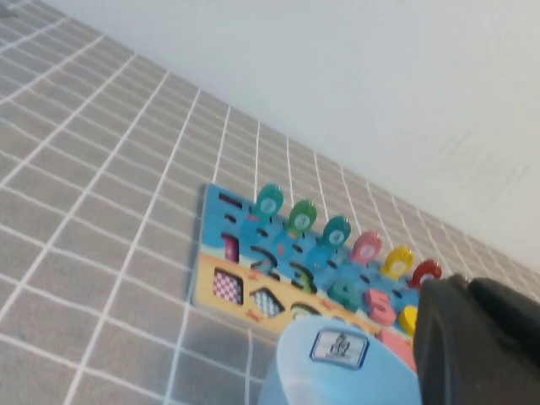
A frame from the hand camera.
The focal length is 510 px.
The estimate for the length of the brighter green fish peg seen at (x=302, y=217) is 3.9cm.
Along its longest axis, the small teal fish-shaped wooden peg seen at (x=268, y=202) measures 3.8cm.
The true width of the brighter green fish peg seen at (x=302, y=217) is 2.5cm.
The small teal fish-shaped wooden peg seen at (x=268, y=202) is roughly 2.3cm across.
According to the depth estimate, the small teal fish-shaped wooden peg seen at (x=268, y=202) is 48.7cm from the camera.
